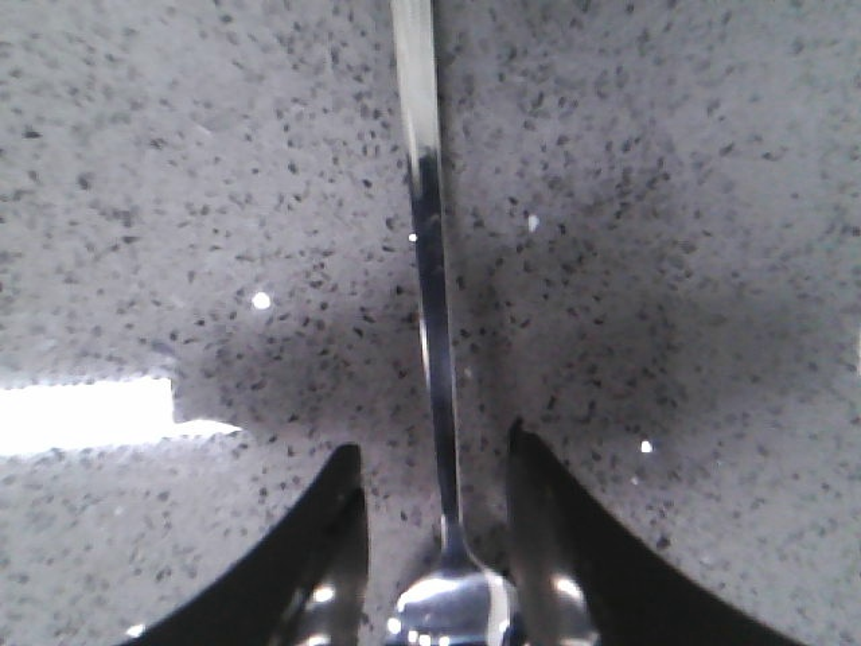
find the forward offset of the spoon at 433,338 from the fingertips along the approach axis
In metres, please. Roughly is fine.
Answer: The spoon at 433,338: 0.04 metres.
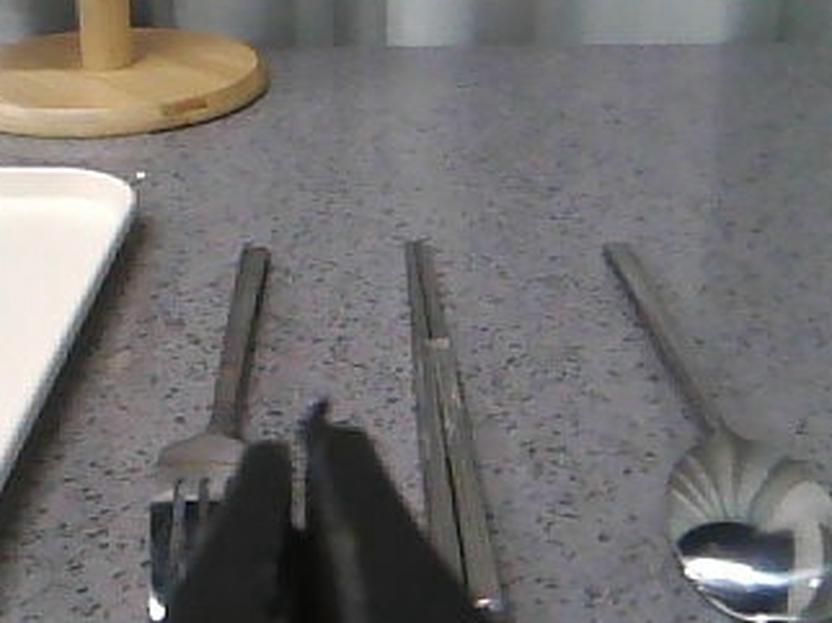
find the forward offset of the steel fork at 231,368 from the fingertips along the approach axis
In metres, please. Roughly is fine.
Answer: The steel fork at 231,368: 0.21 metres.
